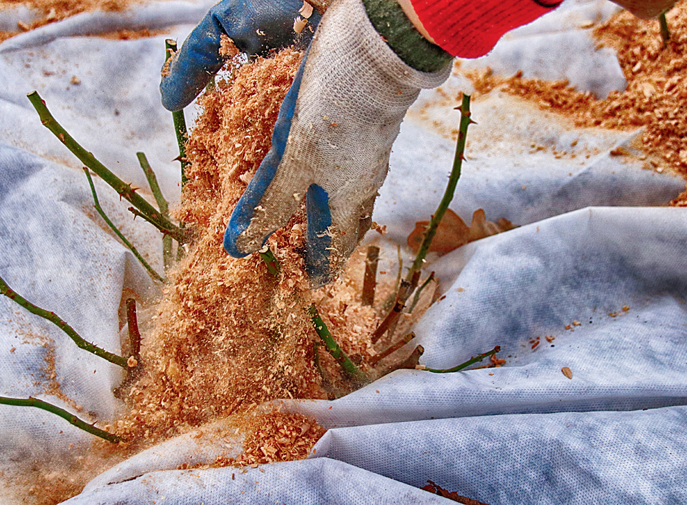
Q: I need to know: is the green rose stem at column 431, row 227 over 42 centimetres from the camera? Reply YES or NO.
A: YES
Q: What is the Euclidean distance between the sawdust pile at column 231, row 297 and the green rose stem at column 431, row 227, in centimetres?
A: About 21.9 centimetres apart.
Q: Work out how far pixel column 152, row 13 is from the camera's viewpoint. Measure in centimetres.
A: The camera is 98.3 centimetres from pixel column 152, row 13.
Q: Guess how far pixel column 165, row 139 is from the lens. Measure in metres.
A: The depth is 0.870 metres.
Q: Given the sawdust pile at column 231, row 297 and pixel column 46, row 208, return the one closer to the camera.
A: The nearer one is the sawdust pile at column 231, row 297.
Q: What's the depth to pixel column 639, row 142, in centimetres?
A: Pixel column 639, row 142 sits about 84.0 centimetres away.
